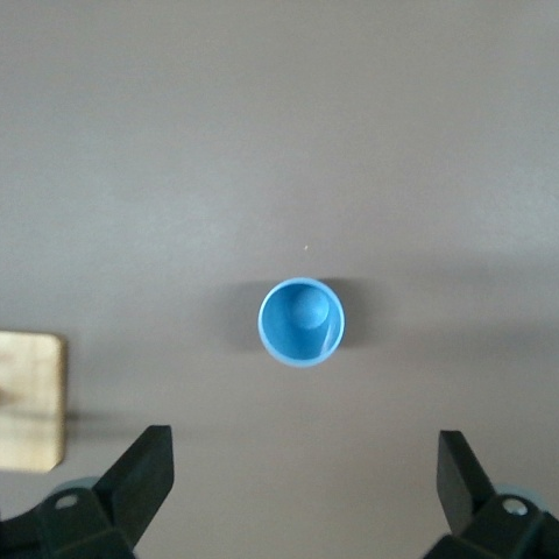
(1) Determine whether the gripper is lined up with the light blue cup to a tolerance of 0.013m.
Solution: No
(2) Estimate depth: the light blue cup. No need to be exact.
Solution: 0.51m
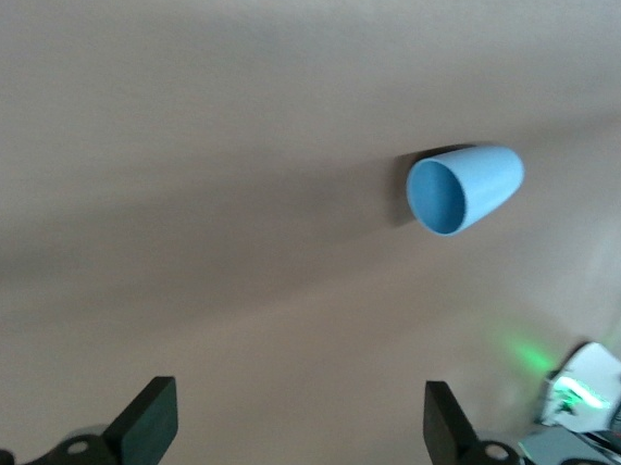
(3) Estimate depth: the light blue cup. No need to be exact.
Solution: 0.40m
